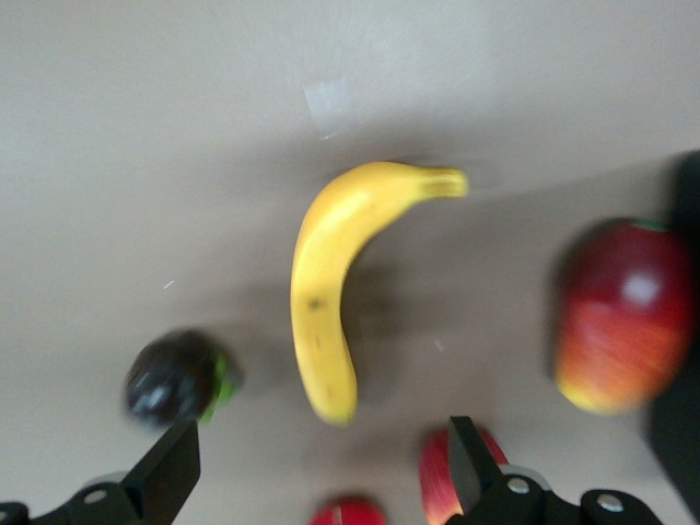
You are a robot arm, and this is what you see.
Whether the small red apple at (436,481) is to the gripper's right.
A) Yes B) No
A) Yes
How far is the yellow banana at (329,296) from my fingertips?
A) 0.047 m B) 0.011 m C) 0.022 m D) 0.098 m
D) 0.098 m
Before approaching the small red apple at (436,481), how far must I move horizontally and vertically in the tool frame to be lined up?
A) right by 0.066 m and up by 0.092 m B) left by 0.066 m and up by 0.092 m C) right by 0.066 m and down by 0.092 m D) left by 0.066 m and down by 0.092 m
C) right by 0.066 m and down by 0.092 m
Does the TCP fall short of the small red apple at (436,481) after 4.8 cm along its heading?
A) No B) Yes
B) Yes
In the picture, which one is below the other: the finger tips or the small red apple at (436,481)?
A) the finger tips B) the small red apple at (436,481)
B) the small red apple at (436,481)
